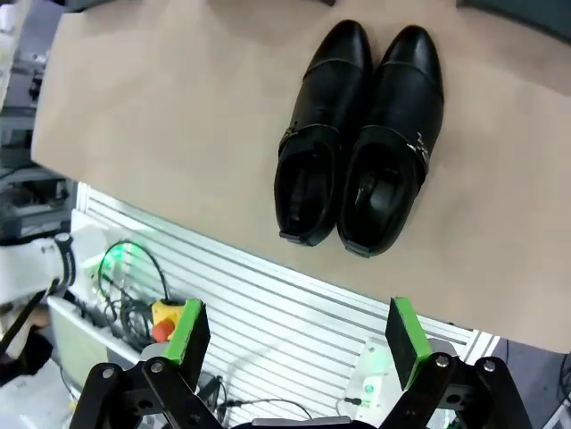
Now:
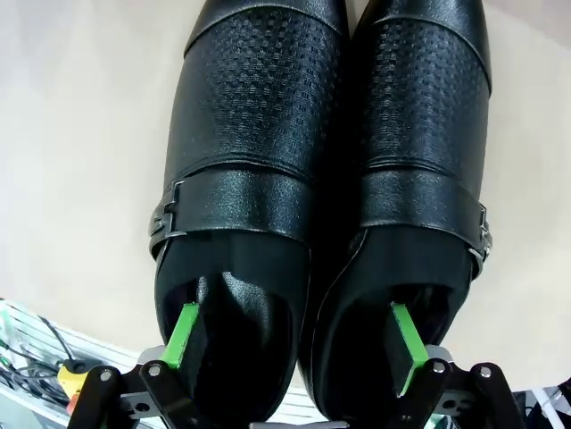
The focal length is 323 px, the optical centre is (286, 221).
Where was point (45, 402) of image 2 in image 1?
[124, 343]
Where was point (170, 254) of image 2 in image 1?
[290, 143]
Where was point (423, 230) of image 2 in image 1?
[382, 129]
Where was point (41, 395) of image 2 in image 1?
[122, 337]
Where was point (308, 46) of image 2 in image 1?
[350, 75]
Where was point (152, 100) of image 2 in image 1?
[285, 100]
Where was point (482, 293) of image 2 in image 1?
[461, 223]
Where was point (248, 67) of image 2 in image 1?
[328, 81]
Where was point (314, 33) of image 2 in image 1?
[354, 70]
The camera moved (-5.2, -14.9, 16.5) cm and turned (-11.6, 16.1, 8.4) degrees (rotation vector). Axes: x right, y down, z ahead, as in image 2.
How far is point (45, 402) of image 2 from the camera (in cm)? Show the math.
Same point in image 1: (124, 343)
Lens distortion: too large to triangulate
Depth by eye: about 48.8 cm
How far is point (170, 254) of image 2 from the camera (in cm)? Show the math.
Same point in image 1: (290, 143)
Lens distortion: small
Corrected for the turn = (290, 143) rotated by (11.6, -16.1, -8.4) degrees = (175, 71)
Shift in y = 71 - 254 = -183 px
Pixels from centre = 71 - 221 = -150 px
Depth = (focal length * move down - pixels from centre * move ahead) / shift = (323 * (-14.9) - (-150) * 16.5) / (-183) = (-4812.7 - (-2475)) / (-183) = -2337.7 / (-183) = 12.8 cm
